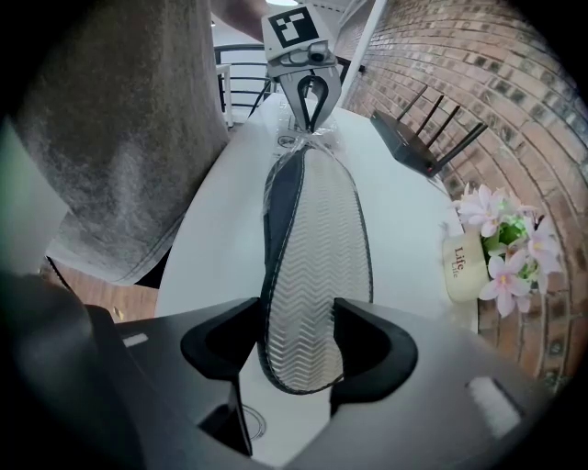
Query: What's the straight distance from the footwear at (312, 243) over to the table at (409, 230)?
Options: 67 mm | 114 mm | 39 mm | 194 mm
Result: 194 mm
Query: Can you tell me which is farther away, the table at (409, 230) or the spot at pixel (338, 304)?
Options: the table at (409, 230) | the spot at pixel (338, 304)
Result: the table at (409, 230)
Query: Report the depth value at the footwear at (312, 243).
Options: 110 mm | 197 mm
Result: 110 mm
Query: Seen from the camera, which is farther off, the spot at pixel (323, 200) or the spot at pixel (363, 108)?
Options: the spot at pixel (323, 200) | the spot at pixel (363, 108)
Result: the spot at pixel (363, 108)
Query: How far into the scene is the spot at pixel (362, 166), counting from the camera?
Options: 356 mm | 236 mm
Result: 236 mm
